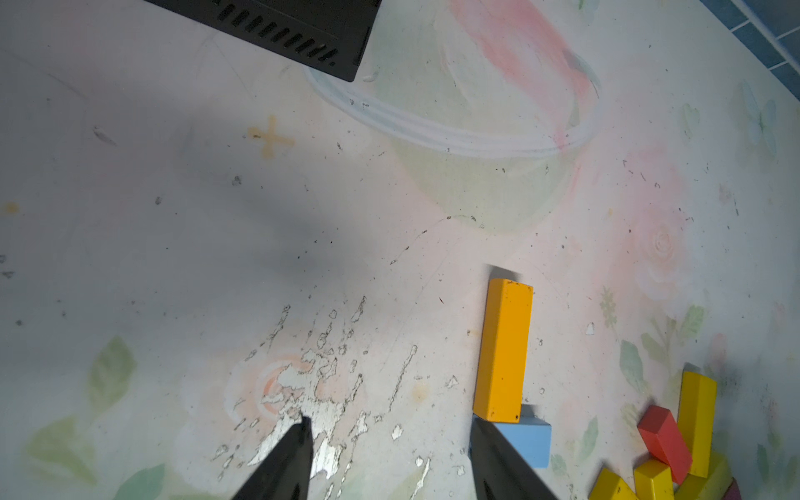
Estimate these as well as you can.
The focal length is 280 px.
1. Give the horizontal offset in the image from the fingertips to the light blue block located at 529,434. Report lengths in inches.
3.7 in right
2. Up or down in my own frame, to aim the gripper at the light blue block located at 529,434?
Down
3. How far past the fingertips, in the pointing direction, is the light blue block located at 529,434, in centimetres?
About 6.0 cm
